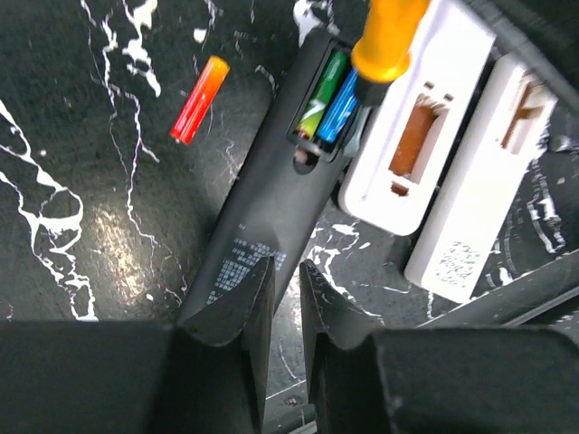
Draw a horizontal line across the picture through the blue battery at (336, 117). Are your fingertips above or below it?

below

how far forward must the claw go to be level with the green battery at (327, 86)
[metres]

0.078

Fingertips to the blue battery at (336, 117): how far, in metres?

0.077

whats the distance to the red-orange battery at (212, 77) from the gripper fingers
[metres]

0.095

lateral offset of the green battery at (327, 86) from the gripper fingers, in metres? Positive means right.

+0.019

